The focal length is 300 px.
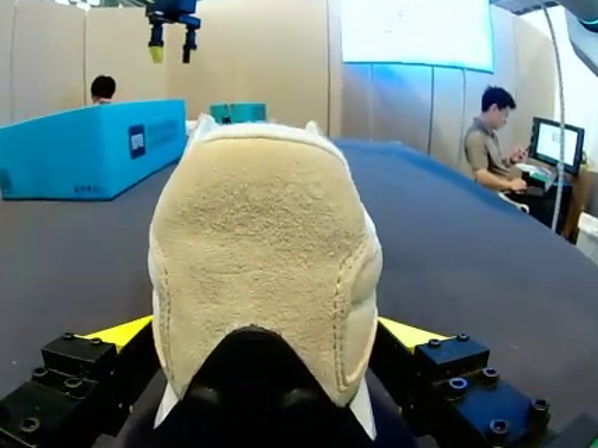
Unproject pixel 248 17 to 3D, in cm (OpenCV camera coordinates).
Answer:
(-37.5, -170.7, 199.4)

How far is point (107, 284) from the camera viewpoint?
0.19 metres

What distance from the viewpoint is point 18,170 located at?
0.33 metres

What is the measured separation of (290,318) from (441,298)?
17.8 cm

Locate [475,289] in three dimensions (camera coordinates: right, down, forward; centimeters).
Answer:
(14.6, 5.4, 20.8)

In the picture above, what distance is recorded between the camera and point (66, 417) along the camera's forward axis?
0.116 feet

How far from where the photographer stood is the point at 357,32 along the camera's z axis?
1702 millimetres

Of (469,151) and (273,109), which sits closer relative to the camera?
(469,151)

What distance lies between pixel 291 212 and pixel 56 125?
45.5cm

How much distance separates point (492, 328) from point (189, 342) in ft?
0.64

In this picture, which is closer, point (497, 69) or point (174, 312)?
point (174, 312)

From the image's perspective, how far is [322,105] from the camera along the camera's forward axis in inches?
86.20

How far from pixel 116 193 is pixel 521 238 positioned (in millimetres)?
561

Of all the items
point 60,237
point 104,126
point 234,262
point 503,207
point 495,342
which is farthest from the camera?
point 503,207

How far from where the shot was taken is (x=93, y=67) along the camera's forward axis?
1807mm

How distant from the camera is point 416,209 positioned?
37.2 cm

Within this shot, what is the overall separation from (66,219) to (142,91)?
253.1 centimetres

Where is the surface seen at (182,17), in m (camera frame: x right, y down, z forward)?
(-0.229, -0.426, 0.466)

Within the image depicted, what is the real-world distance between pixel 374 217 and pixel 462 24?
1.74 meters

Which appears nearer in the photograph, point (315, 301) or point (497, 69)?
point (315, 301)

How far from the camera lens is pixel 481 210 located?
377mm

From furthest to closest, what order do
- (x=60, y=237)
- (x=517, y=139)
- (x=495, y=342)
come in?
(x=517, y=139) → (x=60, y=237) → (x=495, y=342)

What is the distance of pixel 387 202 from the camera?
0.39 meters
